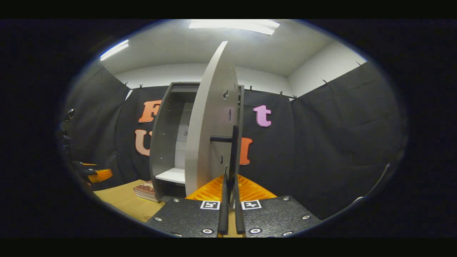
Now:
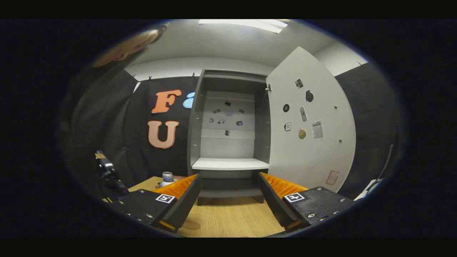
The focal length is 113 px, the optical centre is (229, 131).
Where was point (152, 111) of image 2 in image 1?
[139, 120]
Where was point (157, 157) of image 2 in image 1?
[143, 163]
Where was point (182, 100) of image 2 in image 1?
hidden
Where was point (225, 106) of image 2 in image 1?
hidden
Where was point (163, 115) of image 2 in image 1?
[148, 125]
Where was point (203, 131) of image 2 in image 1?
[177, 144]
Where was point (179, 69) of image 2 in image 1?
[173, 76]
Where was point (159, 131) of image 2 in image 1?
[144, 140]
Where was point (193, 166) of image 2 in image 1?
[156, 176]
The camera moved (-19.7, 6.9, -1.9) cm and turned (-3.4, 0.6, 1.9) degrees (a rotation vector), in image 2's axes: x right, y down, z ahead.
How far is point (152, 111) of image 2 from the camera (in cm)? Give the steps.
Match in image 1: (139, 120)
Lens distortion: too large to triangulate
Depth by eye ≈ 90.2 cm
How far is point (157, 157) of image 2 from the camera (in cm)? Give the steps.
Match in image 1: (143, 163)
Lens distortion: too large to triangulate
Depth by eye ≈ 84.5 cm
